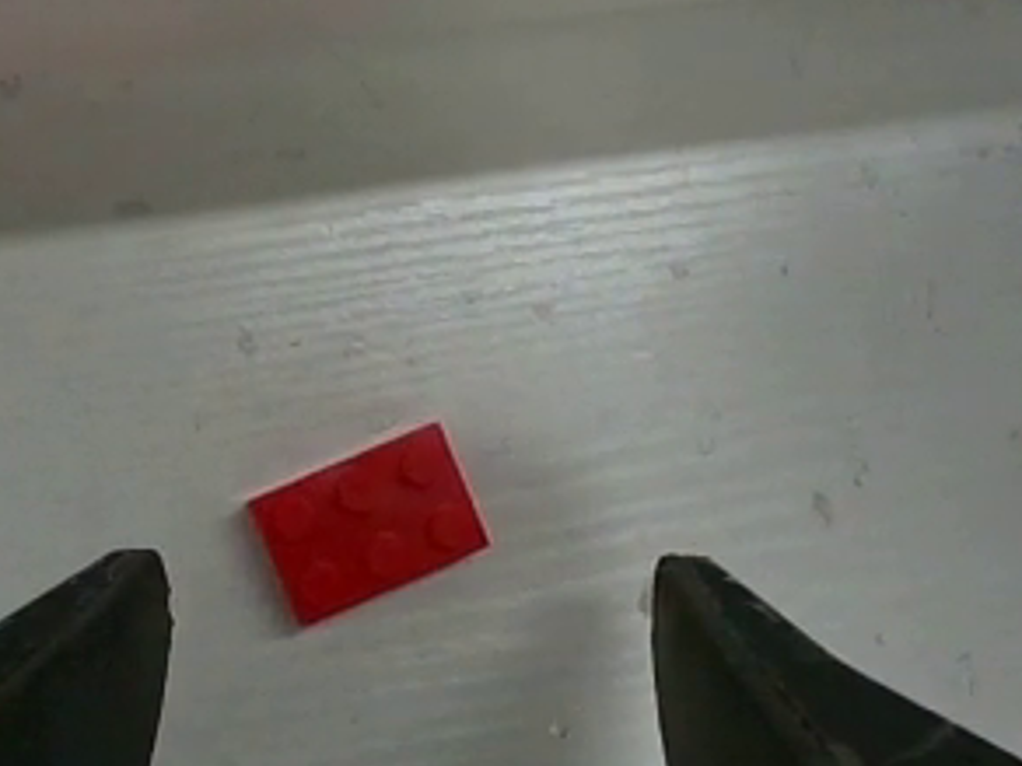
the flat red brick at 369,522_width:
1.6 cm.
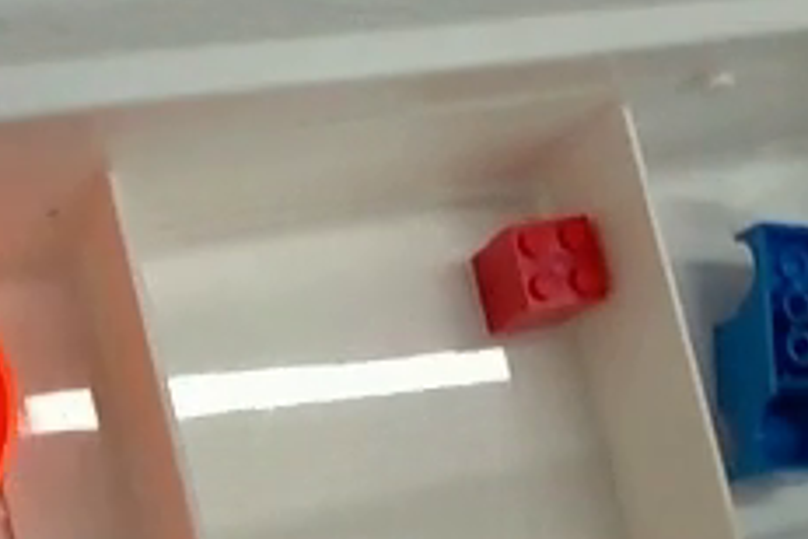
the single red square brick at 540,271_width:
2.6 cm.
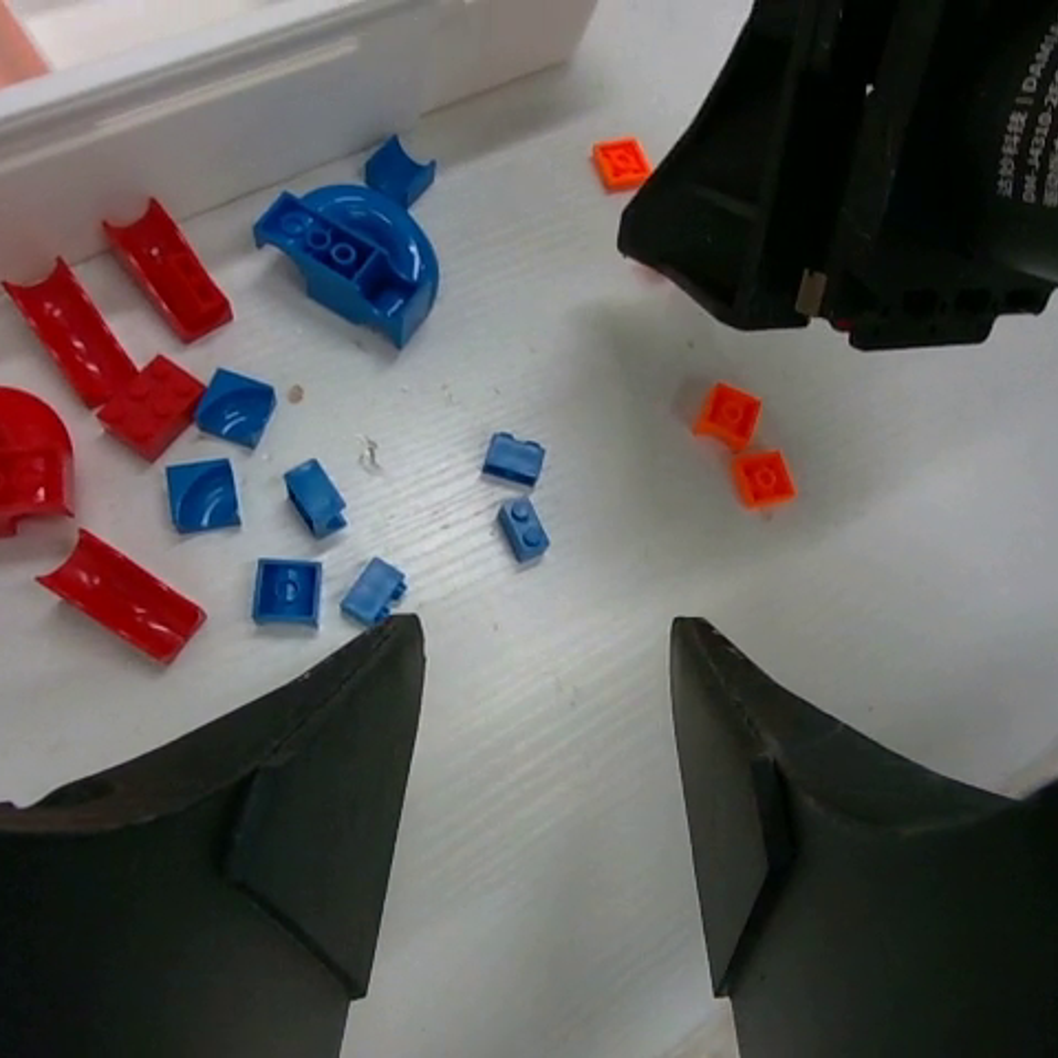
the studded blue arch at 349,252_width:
5.1 cm.
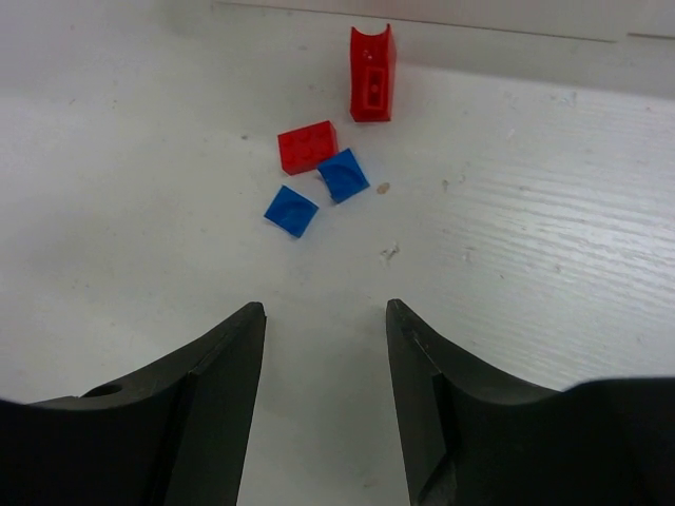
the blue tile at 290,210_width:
1.8 cm.
